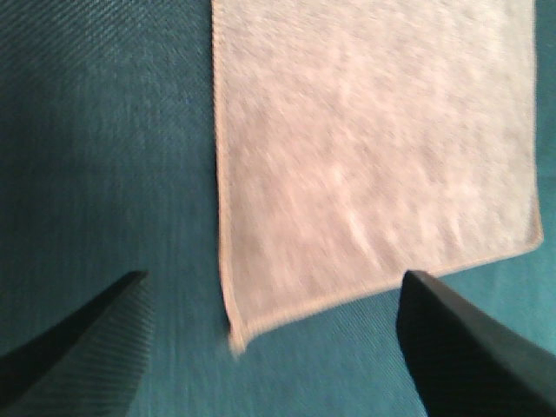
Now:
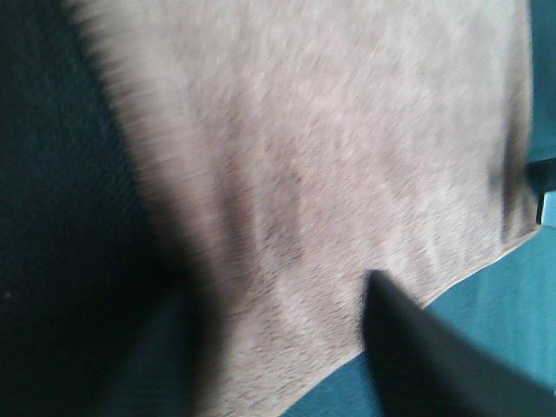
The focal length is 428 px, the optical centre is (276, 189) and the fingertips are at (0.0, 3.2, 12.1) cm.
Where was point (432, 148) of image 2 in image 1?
[458, 153]
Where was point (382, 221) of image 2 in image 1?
[420, 196]
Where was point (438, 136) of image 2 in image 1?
[462, 146]
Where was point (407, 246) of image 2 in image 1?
[438, 219]
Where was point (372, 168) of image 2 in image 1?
[413, 155]
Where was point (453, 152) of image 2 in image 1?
[475, 160]
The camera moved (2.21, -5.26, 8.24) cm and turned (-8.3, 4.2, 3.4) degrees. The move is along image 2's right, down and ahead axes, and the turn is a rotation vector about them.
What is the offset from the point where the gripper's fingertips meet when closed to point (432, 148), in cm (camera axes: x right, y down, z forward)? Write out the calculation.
In image 1: (458, 153)
Lens distortion: small
With the camera's turn undone = (458, 153) rotated by (8.3, -4.2, -3.4) degrees = (422, 81)
Parallax in y = 81 - 148 = -67 px
Pixels from centre = 81 - 189 = -108 px
Depth = (focal length × move down - pixels from centre × move ahead) / parallax = (428 × (-5.26) - (-108) × 8.24) / (-67) = (-2251.28 - (-889.92)) / (-67) = -1361.36 / (-67) = 20.3 cm
Right of the camera = (x - centre x) × depth / focal length = (432 - 276) × 20.3 / 428 = 7.4 cm
Down from the camera = (y - centre y) × depth / focal length = (148 - 189) × 20.3 / 428 = -1.9 cm
Offset = (right, down, depth) - fingertips = (7.4, -1.9, 20.3) - (0.0, 3.2, 12.1) = (7.4, -5.1, 8.2) cm
Is that point where the fingertips would close? no
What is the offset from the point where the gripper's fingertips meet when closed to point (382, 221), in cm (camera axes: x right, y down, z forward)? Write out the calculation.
In image 1: (420, 196)
Lens distortion: small
With the camera's turn undone = (420, 196) rotated by (8.3, -4.2, -3.4) degrees = (385, 127)
Parallax in y = 127 - 221 = -94 px
Pixels from centre = 127 - 189 = -62 px
Depth = (focal length × move down - pixels from centre × move ahead) / parallax = (428 × (-5.26) - (-62) × 8.24) / (-94) = (-2251.28 - (-510.88)) / (-94) = -1740.4 / (-94) = 18.5 cm
Right of the camera = (x - centre x) × depth / focal length = (382 - 276) × 18.5 / 428 = 4.6 cm
Down from the camera = (y - centre y) × depth / focal length = (221 - 189) × 18.5 / 428 = 1.4 cm
Offset = (right, down, depth) - fingertips = (4.6, 1.4, 18.5) - (0.0, 3.2, 12.1) = (4.6, -1.8, 6.4) cm
Is that point where the fingertips would close? no
